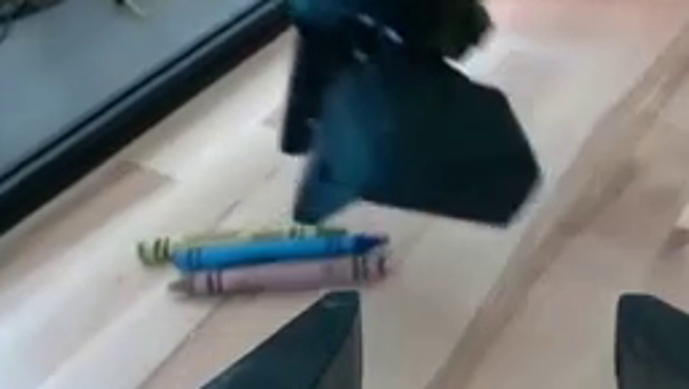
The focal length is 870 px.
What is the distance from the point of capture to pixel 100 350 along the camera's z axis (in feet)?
1.161

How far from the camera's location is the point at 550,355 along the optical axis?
305mm

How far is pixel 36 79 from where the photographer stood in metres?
2.446

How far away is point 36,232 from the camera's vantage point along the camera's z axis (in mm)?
425

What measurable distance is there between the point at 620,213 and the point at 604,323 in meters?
0.061

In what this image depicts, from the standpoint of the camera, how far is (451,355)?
314mm

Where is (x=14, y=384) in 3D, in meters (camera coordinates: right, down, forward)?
(-0.127, 0.074, 0.348)

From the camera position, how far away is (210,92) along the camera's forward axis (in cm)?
49.7

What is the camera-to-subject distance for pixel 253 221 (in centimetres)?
39.7

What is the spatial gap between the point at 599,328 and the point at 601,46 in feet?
0.652

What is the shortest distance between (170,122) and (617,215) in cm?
24.7

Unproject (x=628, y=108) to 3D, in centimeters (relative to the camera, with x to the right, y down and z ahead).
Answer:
(13.7, -4.1, 40.8)

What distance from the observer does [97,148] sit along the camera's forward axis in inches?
17.93

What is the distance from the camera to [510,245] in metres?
0.353

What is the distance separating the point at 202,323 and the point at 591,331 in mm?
153

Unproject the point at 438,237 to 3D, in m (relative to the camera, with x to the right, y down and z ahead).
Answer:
(0.040, 0.018, 0.365)

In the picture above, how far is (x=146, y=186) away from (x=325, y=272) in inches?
4.85

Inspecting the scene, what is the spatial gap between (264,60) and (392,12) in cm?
24.6
